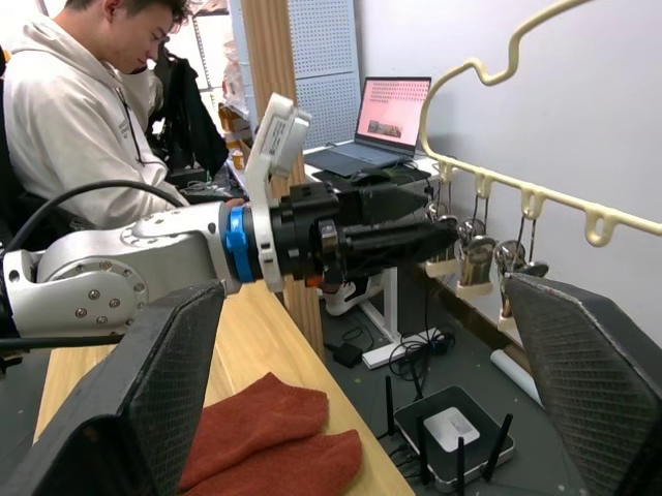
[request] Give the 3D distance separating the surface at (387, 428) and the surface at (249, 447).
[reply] 784 millimeters
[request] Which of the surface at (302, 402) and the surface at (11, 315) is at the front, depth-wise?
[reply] The surface at (11, 315)
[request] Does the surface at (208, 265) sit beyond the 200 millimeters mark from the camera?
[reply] Yes
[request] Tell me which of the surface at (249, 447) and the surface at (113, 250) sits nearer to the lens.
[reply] The surface at (113, 250)
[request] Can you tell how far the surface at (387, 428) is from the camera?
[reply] 1047 millimeters
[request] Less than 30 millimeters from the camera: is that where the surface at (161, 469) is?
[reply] No
